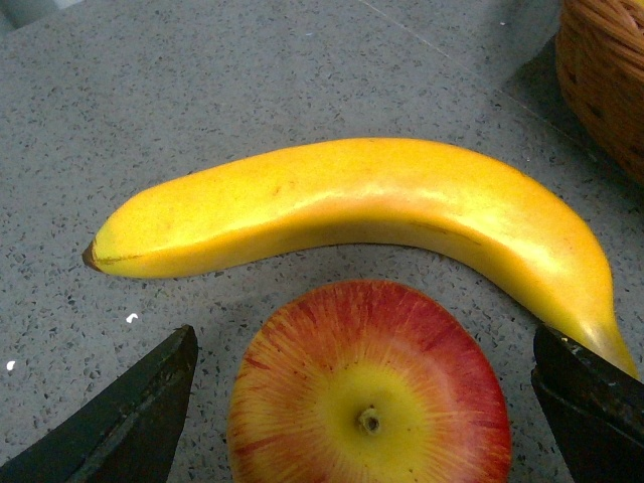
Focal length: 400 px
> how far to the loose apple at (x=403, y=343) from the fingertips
Approximately 0.019 m.
